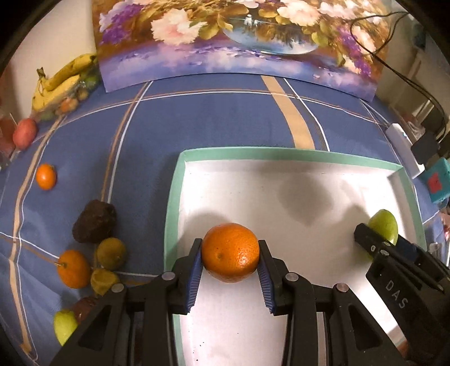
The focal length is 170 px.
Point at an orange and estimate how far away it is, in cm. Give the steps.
Position in the image: (230, 248)
Endpoints: (201, 252), (259, 252)
Size in the image = 259 - 201 = 58 px
Physical size ≈ 3.5 cm
Depth = focal length · physical size / size in the image = 170 · 3.5 / 58 = 10.3 cm
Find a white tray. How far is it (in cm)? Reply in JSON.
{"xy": [303, 201], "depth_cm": 14.6}
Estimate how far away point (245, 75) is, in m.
0.238
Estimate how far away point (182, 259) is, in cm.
9.1
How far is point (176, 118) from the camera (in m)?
0.179
